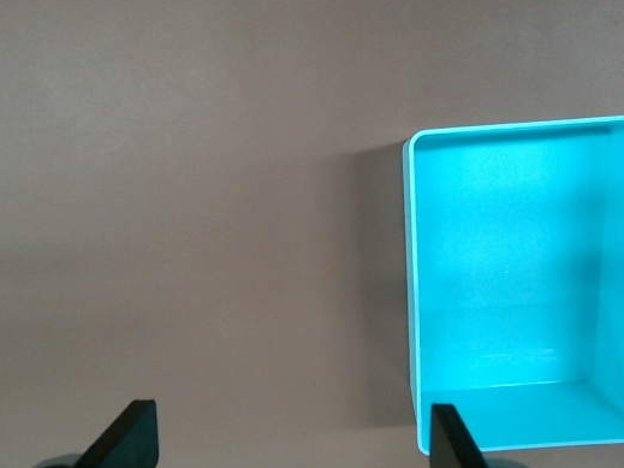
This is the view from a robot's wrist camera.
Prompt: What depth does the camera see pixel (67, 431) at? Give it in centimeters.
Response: 58.3

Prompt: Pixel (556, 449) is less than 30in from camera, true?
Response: yes

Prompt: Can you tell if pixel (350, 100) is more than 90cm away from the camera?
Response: no

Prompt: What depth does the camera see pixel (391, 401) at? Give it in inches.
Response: 22.0

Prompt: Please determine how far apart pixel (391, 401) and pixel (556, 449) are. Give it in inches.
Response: 8.7

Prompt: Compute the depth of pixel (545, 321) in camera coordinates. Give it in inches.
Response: 20.8

